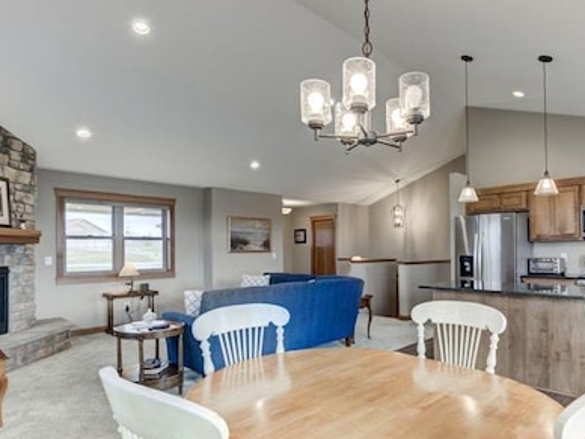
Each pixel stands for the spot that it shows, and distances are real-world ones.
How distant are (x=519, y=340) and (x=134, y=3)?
4375 mm

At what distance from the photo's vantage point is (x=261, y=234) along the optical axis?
8474 millimetres

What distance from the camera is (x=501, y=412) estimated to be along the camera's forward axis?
4.08 feet

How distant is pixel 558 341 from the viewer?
3.20 m

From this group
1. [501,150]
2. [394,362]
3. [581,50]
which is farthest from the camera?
[501,150]

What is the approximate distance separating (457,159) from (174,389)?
22.6ft

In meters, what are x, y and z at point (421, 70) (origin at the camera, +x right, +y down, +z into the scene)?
(1.47, -1.67, 4.78)

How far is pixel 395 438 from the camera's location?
1.14 m

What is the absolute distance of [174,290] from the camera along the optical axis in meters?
7.67

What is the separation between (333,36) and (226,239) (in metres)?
4.39

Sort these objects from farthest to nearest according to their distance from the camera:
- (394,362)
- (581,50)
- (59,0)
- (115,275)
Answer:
(115,275)
(59,0)
(581,50)
(394,362)

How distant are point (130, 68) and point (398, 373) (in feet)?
14.0

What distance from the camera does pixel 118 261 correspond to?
23.7ft

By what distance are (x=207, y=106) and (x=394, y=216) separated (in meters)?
5.11

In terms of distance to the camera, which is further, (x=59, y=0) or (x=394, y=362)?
(x=59, y=0)

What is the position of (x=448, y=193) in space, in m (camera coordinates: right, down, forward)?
(3.12, -0.50, 8.18)

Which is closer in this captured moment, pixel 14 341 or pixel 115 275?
pixel 14 341

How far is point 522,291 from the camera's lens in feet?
11.1

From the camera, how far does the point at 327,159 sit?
7323 millimetres

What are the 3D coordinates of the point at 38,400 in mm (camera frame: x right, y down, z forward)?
(-2117, 1551, 3861)

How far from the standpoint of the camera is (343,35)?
15.0 ft

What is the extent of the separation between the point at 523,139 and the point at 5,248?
679 centimetres

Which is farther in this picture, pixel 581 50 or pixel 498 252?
pixel 498 252
